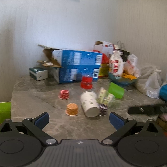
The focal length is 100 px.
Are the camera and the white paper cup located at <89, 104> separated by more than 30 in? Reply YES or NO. NO.
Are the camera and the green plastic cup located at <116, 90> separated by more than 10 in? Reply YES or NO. YES.
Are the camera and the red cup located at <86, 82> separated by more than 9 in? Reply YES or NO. YES.
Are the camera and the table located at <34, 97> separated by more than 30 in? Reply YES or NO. NO.
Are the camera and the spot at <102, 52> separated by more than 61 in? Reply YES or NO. NO.
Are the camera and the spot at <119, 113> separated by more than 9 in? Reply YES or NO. YES.
